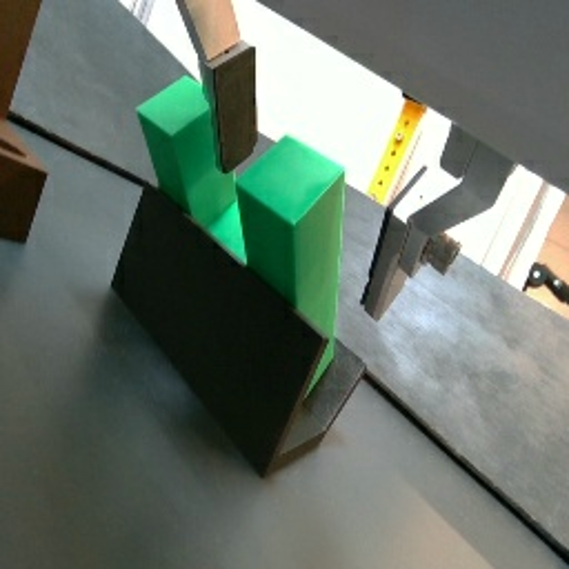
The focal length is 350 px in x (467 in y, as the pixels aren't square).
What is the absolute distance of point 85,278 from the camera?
181 millimetres

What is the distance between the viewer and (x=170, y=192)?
0.18 m

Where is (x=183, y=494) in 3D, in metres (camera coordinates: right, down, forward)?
(-0.029, 0.048, 0.107)

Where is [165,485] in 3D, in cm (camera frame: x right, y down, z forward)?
(-3.4, 4.6, 10.6)

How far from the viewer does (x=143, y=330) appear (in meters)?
0.17

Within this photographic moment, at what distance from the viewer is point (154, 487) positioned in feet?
0.34

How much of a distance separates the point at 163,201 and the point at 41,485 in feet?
0.38

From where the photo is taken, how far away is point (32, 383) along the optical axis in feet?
0.35

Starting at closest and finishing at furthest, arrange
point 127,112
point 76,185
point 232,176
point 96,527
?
point 96,527
point 232,176
point 76,185
point 127,112

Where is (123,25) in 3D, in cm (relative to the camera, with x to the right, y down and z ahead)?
(-22.3, -28.3, 49.7)

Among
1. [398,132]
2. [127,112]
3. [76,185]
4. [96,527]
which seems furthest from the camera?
[398,132]

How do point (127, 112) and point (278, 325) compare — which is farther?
point (127, 112)

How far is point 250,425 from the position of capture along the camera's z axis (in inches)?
5.54

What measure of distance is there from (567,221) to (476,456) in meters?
1.95

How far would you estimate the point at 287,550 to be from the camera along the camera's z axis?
0.372 ft

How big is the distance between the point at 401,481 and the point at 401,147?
17.38 inches

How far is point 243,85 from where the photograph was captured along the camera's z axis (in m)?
0.14

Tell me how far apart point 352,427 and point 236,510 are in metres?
0.13

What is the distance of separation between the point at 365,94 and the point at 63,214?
0.55 m

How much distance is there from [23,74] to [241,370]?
391 millimetres

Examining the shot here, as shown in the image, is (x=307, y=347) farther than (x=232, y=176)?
No

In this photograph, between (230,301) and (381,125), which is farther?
(381,125)

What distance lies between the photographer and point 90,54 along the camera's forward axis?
1.450 ft
